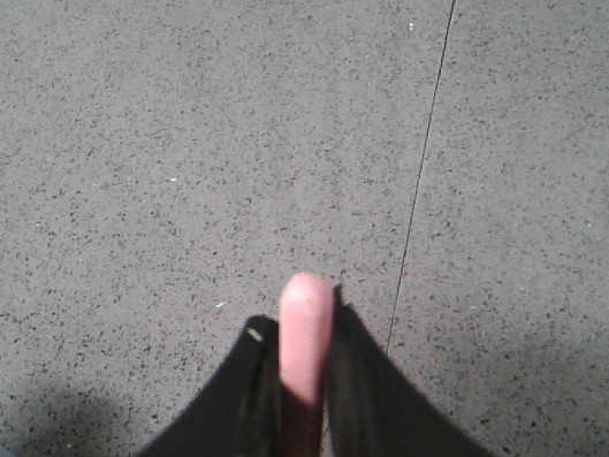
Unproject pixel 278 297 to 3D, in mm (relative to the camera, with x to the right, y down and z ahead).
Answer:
(-15, 38, 315)

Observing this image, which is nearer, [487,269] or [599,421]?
[599,421]

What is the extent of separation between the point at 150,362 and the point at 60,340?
5.7 centimetres

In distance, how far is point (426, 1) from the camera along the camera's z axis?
40.7 centimetres

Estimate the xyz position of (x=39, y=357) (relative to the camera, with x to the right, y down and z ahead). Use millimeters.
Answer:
(-148, 72, 319)

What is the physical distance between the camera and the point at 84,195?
1.213 feet

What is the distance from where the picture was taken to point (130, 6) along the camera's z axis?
1.493ft

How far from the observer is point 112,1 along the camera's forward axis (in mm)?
461

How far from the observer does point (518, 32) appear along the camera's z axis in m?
0.381

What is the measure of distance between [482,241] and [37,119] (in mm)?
320

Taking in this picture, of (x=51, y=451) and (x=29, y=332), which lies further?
(x=29, y=332)

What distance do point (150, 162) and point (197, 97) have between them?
60mm

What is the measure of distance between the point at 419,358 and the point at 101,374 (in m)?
0.168

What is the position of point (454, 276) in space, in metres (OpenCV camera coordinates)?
(0.080, 0.026, 0.307)

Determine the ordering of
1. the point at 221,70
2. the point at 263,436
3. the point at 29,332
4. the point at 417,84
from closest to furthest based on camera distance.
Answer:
the point at 263,436 → the point at 29,332 → the point at 417,84 → the point at 221,70

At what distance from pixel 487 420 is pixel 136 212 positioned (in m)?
0.232

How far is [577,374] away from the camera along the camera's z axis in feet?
0.905

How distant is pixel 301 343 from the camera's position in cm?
9.2

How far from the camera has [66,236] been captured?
35.6 centimetres

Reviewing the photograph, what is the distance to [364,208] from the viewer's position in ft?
1.095

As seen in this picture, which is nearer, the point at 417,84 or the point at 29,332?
the point at 29,332

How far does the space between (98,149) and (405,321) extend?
23.7 centimetres

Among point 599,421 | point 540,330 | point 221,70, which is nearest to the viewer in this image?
point 599,421
